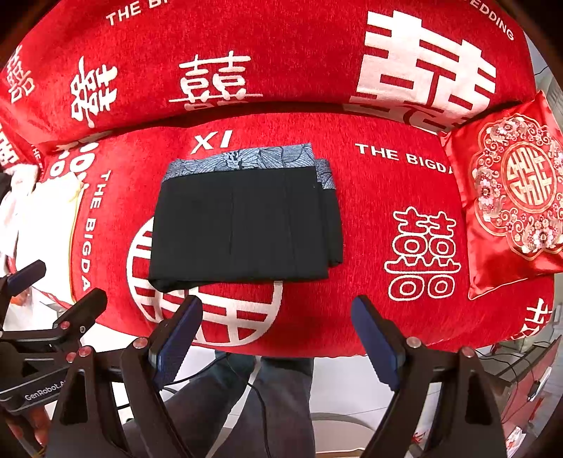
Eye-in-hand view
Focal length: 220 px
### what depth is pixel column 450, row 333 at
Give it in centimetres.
Depth: 31.8cm.

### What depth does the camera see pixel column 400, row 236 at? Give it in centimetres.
Around 33.6cm.

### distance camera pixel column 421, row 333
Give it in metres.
0.321m, roughly.

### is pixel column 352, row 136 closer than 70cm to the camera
Yep

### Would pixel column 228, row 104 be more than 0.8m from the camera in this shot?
Nope

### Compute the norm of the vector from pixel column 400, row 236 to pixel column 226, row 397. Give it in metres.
Roughly 0.524m in a straight line.

